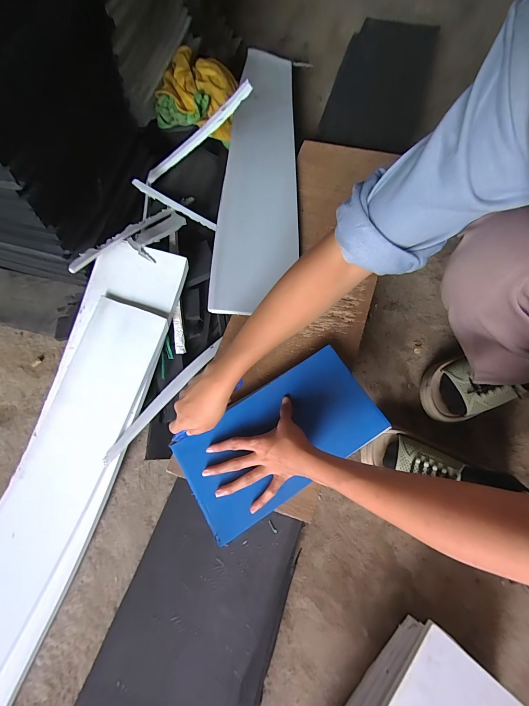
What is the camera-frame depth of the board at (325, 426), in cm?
43.0
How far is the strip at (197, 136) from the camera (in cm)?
53.9
